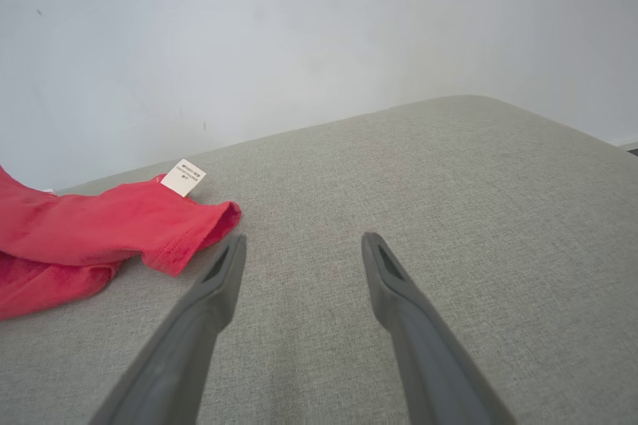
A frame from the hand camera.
After a left-right mirror of this image, would the garment at pixel (60, 238) sit in the right or left half? -> right
Which edge of the photo, left or right, is the tag at pixel (186, 175) farther from? -> right
When the tag at pixel (186, 175) is dragged toward the photo's centre, which side of it leads, left or right? -> right
